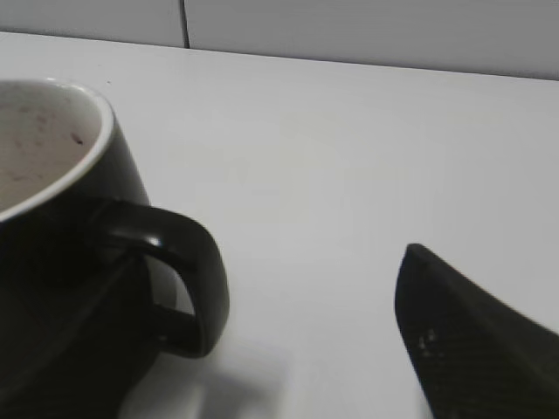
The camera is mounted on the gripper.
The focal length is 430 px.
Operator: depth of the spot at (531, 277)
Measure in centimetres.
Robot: about 18.7 cm
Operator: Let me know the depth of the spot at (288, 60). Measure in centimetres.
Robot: about 35.2 cm
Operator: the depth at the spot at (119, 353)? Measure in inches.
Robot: about 3.9 in
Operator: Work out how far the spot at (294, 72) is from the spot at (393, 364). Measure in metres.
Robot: about 0.240 m
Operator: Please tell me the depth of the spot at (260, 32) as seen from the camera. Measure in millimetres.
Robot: about 355 mm
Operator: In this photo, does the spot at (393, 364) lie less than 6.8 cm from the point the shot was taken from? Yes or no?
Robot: no
